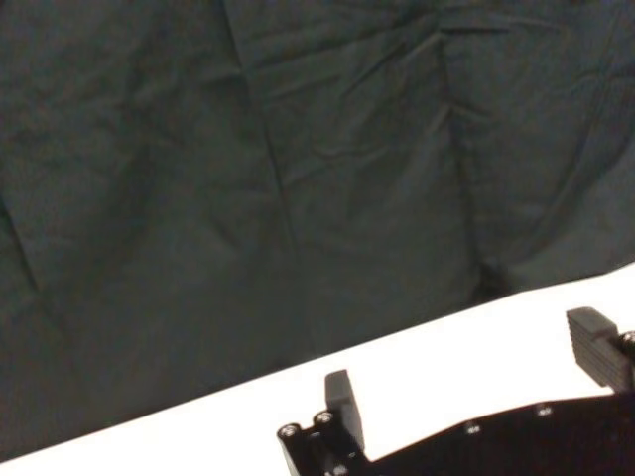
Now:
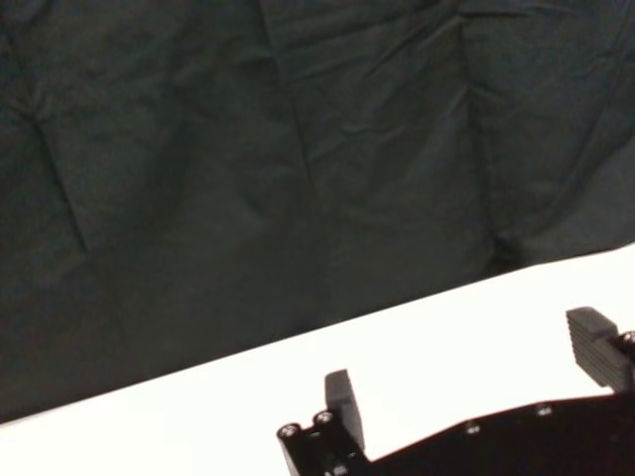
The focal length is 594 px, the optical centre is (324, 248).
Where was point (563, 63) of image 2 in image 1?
[548, 81]
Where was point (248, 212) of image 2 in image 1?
[218, 242]
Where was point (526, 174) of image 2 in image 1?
[512, 196]
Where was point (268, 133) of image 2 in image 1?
[239, 157]
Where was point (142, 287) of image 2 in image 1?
[101, 326]
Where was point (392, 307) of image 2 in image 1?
[375, 341]
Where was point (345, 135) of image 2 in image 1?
[322, 158]
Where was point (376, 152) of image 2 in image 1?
[355, 175]
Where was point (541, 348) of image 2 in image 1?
[540, 386]
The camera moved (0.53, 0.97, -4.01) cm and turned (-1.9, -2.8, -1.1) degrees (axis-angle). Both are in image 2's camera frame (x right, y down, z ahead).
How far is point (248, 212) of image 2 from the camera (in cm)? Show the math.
In image 1: (218, 242)
Lens distortion: small
Without the rotation = (218, 242) rotated by (1.9, 2.8, 1.1) degrees = (248, 221)
Shift in y = 221 - 212 = 9 px, too small to triangulate
Estimated depth ≈ 53.8 cm
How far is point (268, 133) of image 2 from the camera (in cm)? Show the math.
In image 1: (239, 157)
Lens distortion: small
Without the rotation = (239, 157) rotated by (1.9, 2.8, 1.1) degrees = (270, 136)
Shift in y = 136 - 133 = 3 px, too small to triangulate
Estimated depth ≈ 51.3 cm
